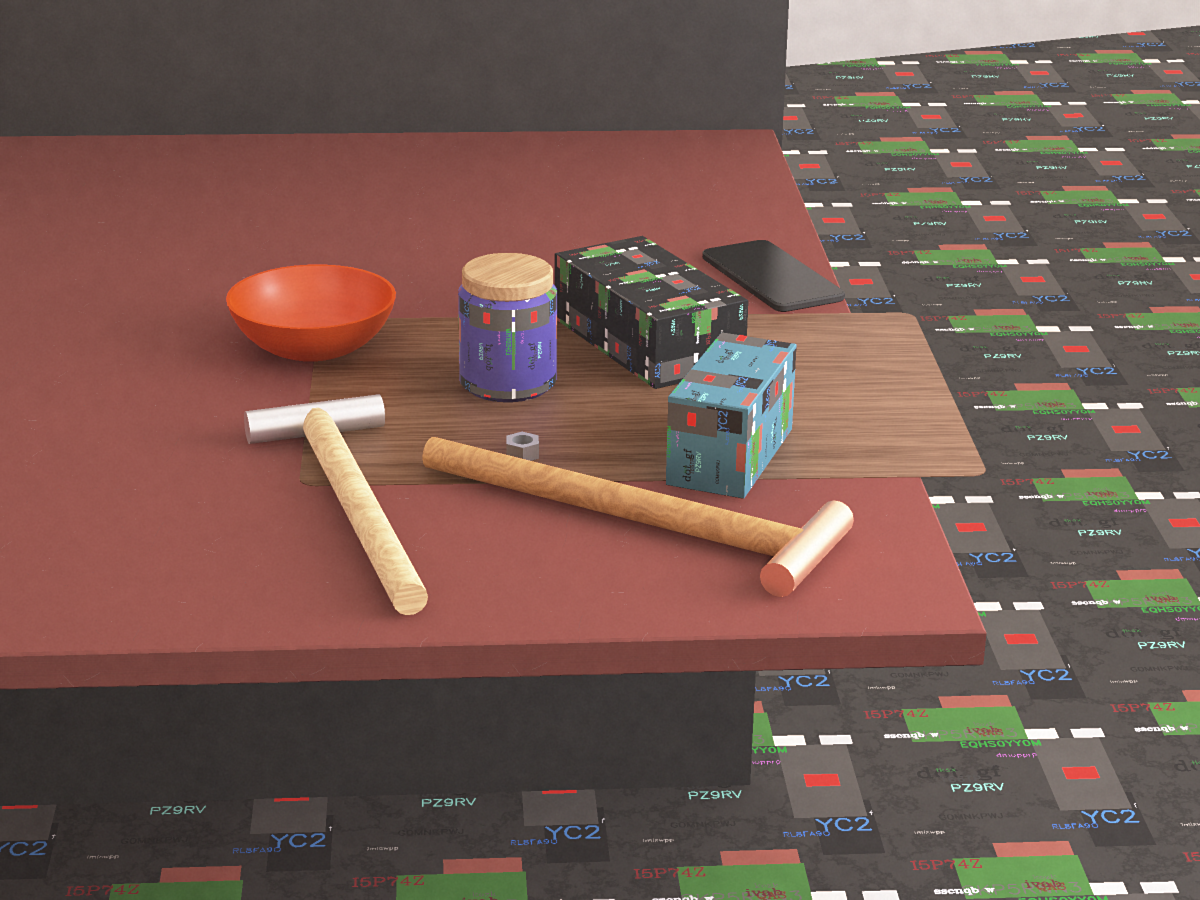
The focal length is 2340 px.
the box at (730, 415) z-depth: 6 feet
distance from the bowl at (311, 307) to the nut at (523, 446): 1 foot
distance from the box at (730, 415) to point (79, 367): 2 feet
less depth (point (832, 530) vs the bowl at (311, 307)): Point (832, 530)
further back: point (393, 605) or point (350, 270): Point (350, 270)
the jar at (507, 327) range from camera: 6 feet
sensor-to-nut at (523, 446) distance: 6 feet
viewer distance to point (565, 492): 6 feet
